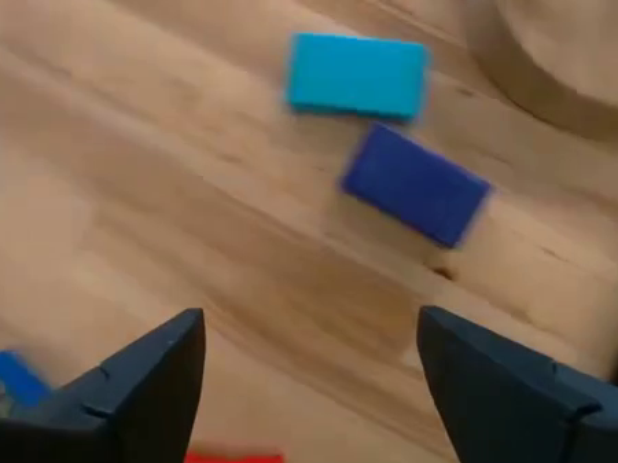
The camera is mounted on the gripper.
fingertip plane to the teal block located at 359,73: 12.2 centimetres
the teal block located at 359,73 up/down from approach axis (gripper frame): up: 5.9 centimetres
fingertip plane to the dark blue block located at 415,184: 10.5 centimetres
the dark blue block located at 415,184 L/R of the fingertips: right
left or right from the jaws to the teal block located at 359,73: right
